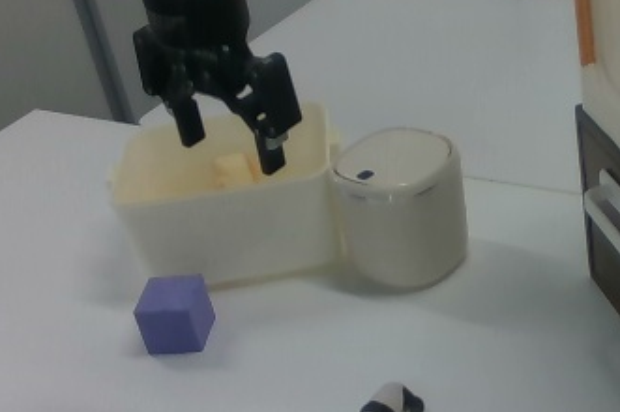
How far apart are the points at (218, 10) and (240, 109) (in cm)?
8.0
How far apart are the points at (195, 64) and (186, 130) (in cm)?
8.3
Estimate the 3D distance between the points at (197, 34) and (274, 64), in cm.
5.9
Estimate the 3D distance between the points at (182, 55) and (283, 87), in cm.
9.0
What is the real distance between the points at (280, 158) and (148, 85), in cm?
13.1
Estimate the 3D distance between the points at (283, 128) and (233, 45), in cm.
7.2
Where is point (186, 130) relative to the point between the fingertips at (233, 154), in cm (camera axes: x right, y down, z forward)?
-4.1, -2.1, 0.7
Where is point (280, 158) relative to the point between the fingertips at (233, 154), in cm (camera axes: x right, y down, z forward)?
4.5, 0.6, -3.3
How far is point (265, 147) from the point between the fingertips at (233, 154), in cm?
5.7
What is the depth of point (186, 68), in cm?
88.3
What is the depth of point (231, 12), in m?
0.843
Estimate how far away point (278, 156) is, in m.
0.905
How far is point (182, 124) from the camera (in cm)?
94.6
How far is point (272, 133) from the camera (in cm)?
87.6
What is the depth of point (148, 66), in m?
0.921
